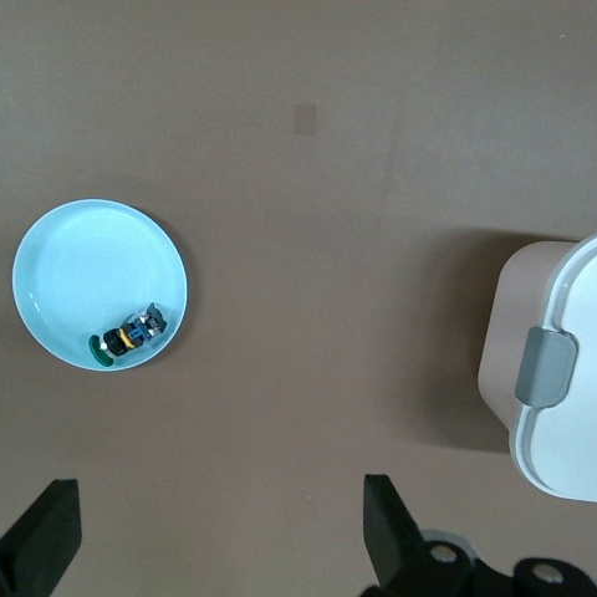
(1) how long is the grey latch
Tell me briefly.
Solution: Measured end to end, the grey latch is approximately 6.6 cm.
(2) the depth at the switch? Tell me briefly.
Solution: Measured from the camera, the switch is 50.0 cm away.
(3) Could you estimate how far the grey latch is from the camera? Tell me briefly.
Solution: In this image, the depth of the grey latch is roughly 37.8 cm.
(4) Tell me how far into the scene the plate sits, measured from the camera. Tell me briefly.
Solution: The depth of the plate is 52.1 cm.
